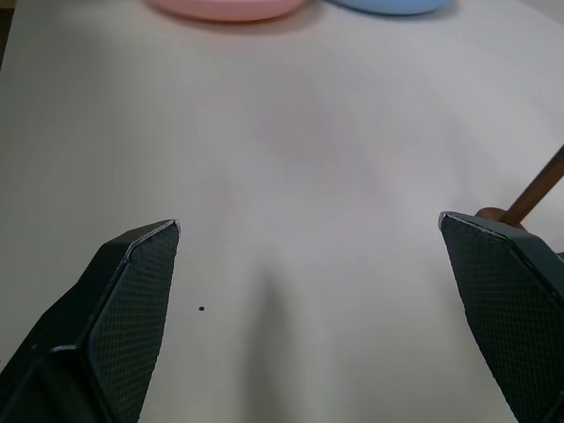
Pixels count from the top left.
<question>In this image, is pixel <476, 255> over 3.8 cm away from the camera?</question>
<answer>Yes</answer>
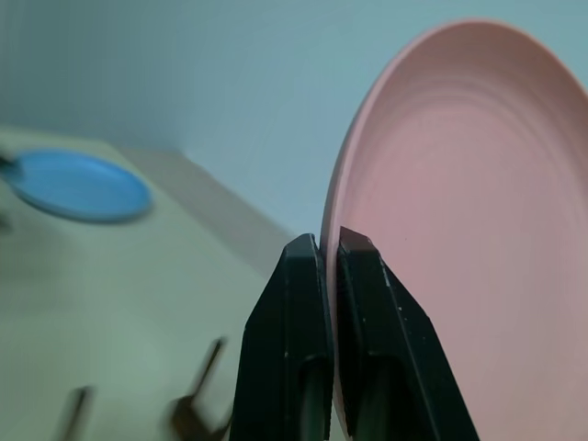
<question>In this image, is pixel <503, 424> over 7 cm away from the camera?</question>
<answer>Yes</answer>
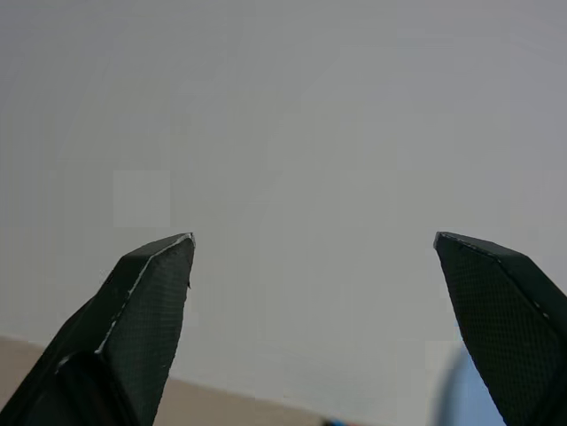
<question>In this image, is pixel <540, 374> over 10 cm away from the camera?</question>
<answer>No</answer>
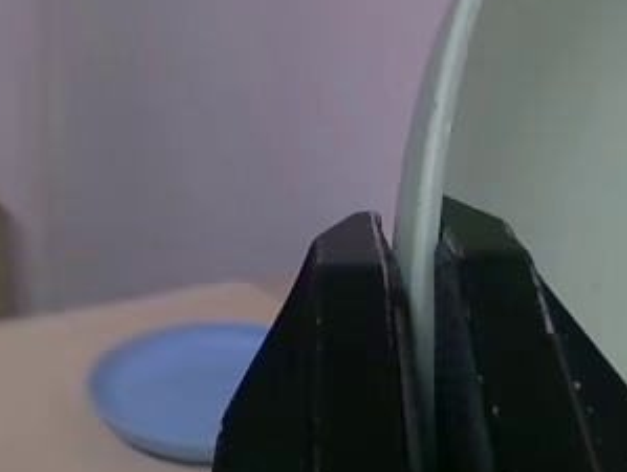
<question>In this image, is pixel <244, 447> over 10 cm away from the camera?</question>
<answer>No</answer>
